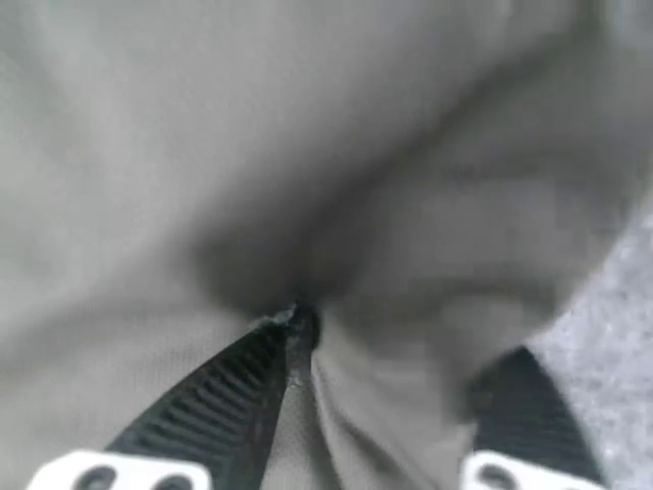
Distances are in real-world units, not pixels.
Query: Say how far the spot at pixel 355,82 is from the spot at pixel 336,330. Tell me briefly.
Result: approx 63 millimetres
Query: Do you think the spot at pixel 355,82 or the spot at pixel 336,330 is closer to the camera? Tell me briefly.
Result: Closer: the spot at pixel 355,82
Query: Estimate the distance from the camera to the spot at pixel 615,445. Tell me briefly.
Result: Close to 131 millimetres.
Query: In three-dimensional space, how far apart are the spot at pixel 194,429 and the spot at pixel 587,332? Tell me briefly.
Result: approx 96 millimetres
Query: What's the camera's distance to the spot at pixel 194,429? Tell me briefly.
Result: Roughly 87 millimetres from the viewpoint.
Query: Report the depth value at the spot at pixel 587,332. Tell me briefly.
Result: Around 117 millimetres.
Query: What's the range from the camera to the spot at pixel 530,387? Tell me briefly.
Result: Close to 99 millimetres.
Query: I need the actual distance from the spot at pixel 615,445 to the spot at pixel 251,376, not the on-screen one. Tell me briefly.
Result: approx 107 millimetres
